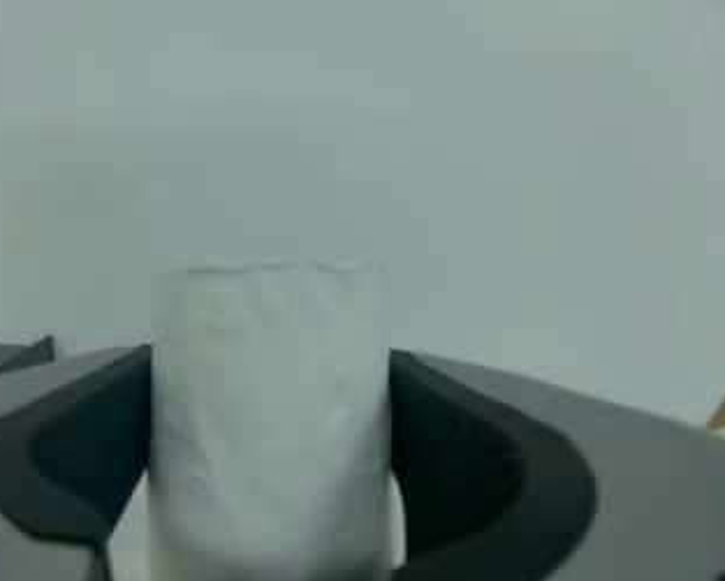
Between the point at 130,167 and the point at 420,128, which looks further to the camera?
the point at 420,128

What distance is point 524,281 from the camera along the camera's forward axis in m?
0.389

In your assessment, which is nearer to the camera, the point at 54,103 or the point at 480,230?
the point at 54,103

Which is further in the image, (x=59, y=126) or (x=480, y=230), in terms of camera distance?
(x=480, y=230)

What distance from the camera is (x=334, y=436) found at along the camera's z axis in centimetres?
8.9

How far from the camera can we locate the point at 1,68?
15.7 cm

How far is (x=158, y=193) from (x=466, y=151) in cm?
29.5

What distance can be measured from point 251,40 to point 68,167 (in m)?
0.200

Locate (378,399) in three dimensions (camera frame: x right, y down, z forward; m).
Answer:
(0.005, 0.029, 0.097)

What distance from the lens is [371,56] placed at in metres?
0.284

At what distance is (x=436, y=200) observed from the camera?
33.4 centimetres

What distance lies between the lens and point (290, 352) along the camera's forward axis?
0.270 feet

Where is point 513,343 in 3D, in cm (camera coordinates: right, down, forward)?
(16.0, 6.1, 39.0)

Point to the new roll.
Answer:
(267, 517)

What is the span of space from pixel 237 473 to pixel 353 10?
363 millimetres

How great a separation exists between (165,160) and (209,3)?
159 mm

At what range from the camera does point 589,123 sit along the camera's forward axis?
1.319 ft

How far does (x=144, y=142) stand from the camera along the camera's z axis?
22.7 centimetres
